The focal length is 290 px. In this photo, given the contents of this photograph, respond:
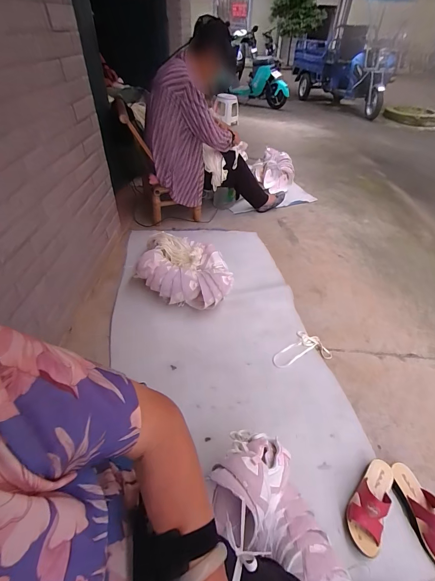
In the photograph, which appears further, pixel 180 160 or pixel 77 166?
pixel 180 160

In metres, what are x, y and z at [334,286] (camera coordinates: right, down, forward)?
(0.594, -0.022, 1.451)

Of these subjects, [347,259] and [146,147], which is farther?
[347,259]

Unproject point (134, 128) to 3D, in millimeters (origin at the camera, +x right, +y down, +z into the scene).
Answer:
(-402, -787, 1386)

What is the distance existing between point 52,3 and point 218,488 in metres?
1.383

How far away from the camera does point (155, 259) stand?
1.205 metres

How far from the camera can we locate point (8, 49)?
685mm

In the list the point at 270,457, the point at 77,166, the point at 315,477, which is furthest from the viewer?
the point at 77,166

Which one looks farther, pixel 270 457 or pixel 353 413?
pixel 353 413

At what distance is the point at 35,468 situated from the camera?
0.644 feet

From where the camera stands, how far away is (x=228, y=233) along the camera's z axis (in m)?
1.745

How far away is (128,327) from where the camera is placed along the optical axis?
3.815ft

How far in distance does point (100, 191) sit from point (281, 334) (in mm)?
1001

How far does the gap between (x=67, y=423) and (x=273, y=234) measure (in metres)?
1.680

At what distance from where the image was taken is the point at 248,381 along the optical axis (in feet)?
3.390

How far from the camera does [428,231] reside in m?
1.925

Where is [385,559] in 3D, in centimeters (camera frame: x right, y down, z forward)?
(41.3, 66.2, 70.4)

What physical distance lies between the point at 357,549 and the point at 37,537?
2.767 ft

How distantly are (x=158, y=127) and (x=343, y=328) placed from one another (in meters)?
1.281

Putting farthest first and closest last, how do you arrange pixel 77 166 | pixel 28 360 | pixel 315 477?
pixel 77 166
pixel 315 477
pixel 28 360

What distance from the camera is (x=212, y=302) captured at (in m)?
1.210

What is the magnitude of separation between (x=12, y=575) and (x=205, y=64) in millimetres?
1847

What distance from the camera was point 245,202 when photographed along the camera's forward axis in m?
1.995
